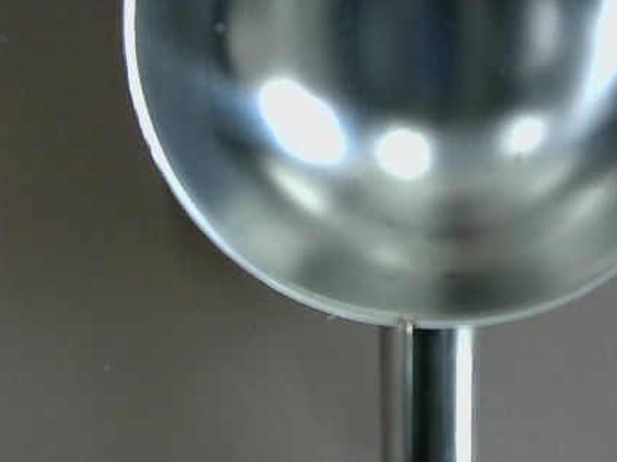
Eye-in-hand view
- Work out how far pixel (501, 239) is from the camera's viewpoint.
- about 0.127 metres
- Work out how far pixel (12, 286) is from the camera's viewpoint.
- about 0.170 metres
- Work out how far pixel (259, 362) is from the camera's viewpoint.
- about 0.172 metres
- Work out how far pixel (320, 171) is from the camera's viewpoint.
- about 0.133 metres
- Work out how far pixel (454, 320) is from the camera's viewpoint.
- about 0.109 metres
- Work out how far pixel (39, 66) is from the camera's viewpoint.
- about 0.152 metres
